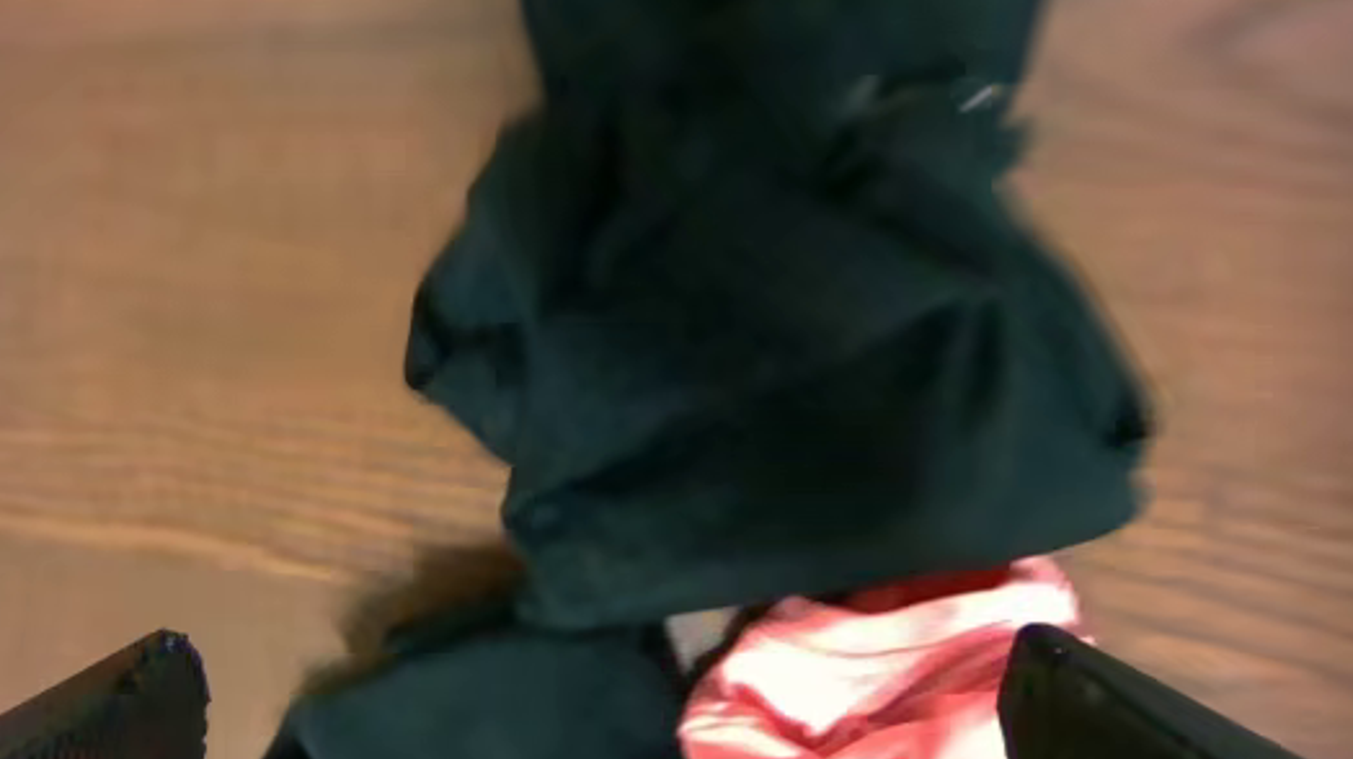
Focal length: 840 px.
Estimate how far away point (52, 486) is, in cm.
35.8
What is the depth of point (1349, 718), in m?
0.295
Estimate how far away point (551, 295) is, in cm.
28.9
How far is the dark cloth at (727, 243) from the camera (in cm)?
29.8
